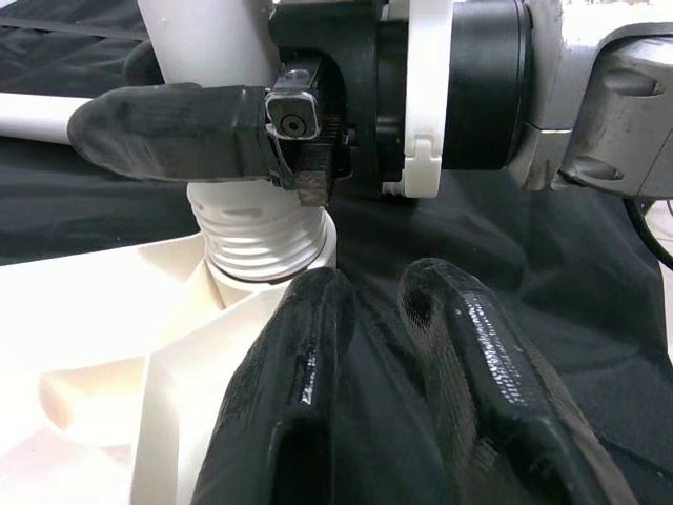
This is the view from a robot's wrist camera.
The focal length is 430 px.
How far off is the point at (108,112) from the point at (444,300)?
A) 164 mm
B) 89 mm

B

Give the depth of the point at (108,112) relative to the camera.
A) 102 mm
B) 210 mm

A

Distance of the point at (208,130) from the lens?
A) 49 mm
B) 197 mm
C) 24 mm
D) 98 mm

D

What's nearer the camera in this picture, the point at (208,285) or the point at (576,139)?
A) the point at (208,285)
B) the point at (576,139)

B

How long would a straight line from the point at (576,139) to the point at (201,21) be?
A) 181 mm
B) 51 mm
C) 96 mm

C

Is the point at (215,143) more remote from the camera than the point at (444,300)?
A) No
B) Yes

B

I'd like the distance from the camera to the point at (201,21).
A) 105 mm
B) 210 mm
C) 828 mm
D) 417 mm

A

